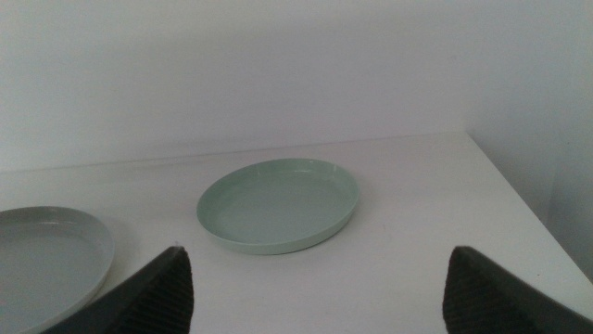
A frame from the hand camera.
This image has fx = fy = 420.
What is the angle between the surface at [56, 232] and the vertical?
Around 65 degrees
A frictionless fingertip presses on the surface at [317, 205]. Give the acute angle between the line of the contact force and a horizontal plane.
Around 89 degrees
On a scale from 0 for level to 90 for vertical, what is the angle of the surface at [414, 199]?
Around 0 degrees
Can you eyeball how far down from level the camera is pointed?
Around 26 degrees
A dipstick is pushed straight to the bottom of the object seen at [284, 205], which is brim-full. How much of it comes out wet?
Around 16 mm
